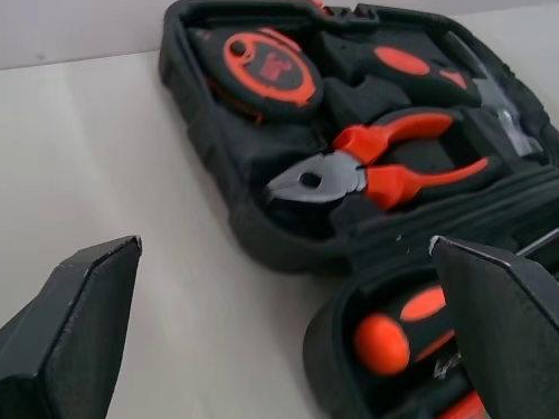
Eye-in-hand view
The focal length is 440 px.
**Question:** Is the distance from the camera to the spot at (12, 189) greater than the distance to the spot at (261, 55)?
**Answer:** no

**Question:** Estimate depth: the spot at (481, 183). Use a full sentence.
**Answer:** Seen from the camera, the spot at (481, 183) lies at a depth of 0.236 m.

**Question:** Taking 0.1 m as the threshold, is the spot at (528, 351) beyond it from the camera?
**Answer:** no

